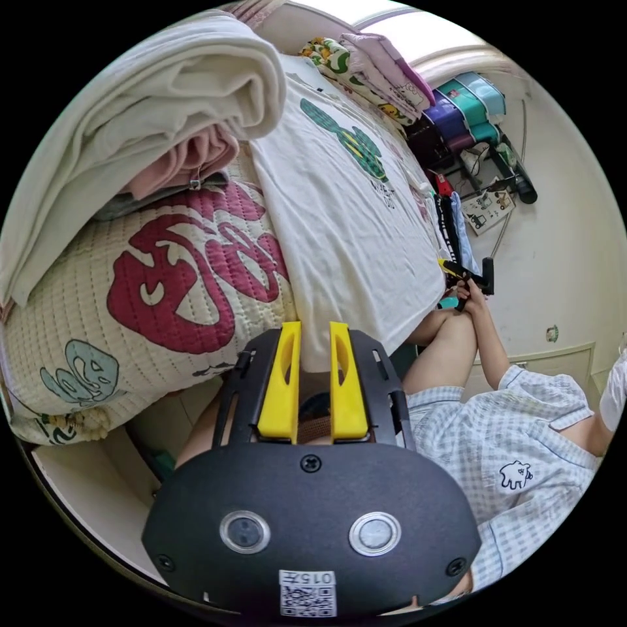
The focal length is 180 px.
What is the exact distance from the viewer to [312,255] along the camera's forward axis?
21.3 cm

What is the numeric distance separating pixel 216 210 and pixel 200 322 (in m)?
0.12

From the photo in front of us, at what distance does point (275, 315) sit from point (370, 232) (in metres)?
0.23

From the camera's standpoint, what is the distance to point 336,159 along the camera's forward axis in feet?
0.92

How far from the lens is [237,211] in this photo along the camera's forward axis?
177mm

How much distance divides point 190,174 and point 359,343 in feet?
0.71

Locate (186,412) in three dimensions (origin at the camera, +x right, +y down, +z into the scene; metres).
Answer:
(-0.484, 0.352, 0.540)

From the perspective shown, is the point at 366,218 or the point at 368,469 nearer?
the point at 368,469

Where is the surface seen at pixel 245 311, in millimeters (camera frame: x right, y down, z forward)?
(-67, -7, 172)

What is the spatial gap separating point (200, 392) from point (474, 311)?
3.401 feet

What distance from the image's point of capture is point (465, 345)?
50.7 cm

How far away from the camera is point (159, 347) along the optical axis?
118 millimetres

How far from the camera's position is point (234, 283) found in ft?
0.55

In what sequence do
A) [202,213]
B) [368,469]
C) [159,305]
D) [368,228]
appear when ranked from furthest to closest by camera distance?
1. [368,228]
2. [202,213]
3. [159,305]
4. [368,469]

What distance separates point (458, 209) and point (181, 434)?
1.58m

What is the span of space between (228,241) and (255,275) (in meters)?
0.05

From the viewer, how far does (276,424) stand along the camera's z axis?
0.206 feet

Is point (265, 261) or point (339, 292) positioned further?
point (339, 292)

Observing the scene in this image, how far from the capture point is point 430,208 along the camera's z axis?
714mm

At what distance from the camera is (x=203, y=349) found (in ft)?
0.48

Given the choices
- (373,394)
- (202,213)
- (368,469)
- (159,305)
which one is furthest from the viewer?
(202,213)

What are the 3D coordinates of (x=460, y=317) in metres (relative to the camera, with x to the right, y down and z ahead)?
(0.537, -0.005, 0.548)

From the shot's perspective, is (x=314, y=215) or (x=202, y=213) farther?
(x=314, y=215)
